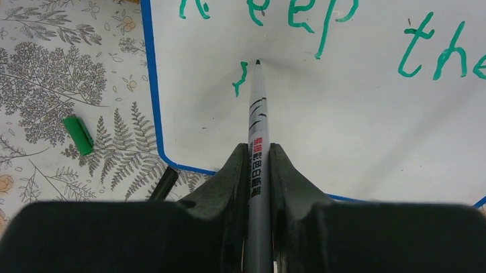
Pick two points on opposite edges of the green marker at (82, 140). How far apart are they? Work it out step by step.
Real size ≈ 4.2 cm
Endpoints: (70, 117), (89, 154)
Size in the image = √((89 - 70)² + (154 - 117)²) = 42 px
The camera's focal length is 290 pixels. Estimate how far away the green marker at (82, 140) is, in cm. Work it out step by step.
Distance = focal length · real size / size in the image = 290 · 4.2 / 42 = 29.0 cm
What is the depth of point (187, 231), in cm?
4.1
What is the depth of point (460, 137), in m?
0.211
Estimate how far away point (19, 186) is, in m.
0.289
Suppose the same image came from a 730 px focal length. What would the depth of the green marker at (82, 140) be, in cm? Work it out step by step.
Distance = focal length · real size / size in the image = 730 · 4.2 / 42 = 73.0 cm
